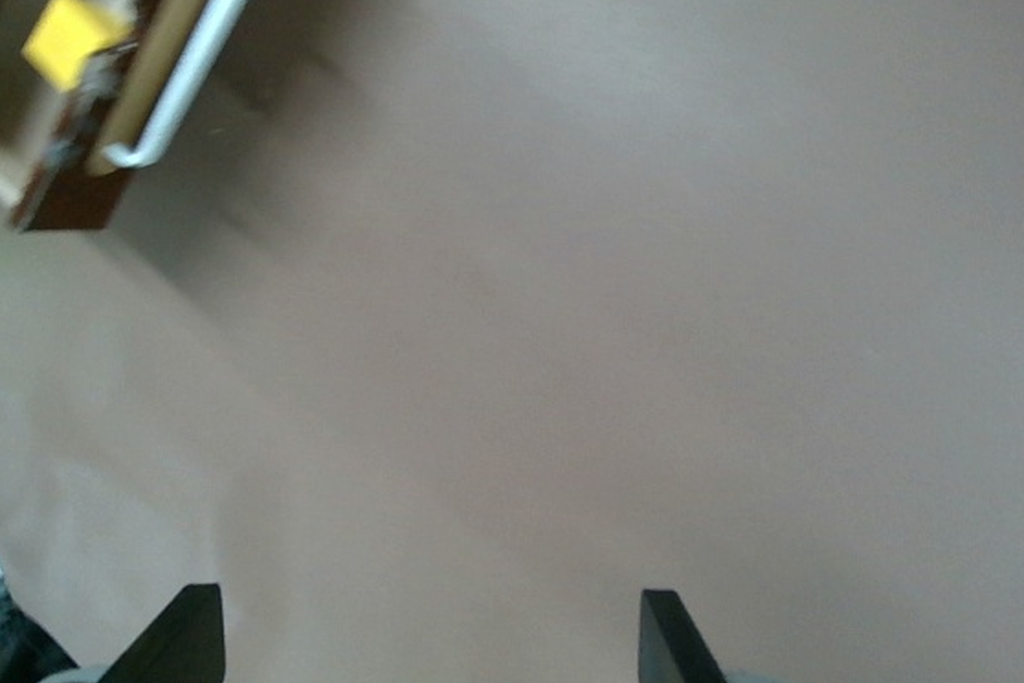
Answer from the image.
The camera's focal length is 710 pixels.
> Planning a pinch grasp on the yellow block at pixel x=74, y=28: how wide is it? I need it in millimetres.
65 millimetres
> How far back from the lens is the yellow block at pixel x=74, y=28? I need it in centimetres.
48.8 centimetres
